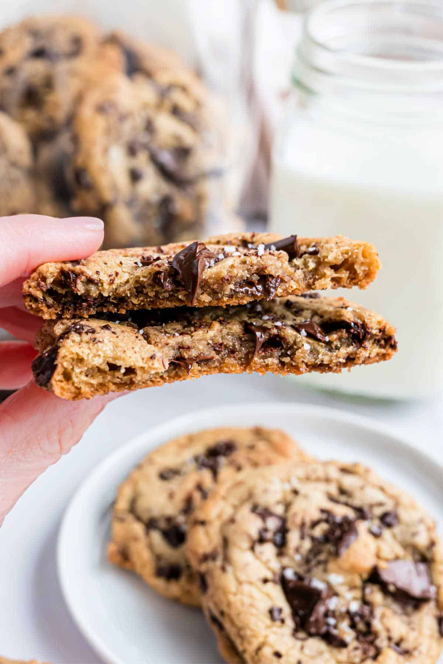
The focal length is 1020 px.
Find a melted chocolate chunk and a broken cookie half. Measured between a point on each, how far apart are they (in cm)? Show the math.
Melted chocolate chunk: at (310, 607), depth ≈ 25.4 cm
Broken cookie half: at (208, 344), depth ≈ 23.1 cm
Difference in the image plane ≈ 7.0 cm
Depth difference = 25.4 - 23.1 = 2.3 cm
Total distance = sqrt(difference in the image plane^2 + depth difference^2) = sqrt(7.0^2 + 2.3^2) = 7.4 cm
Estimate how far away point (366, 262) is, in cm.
22.7
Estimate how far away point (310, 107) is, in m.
0.335
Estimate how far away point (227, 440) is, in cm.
31.9
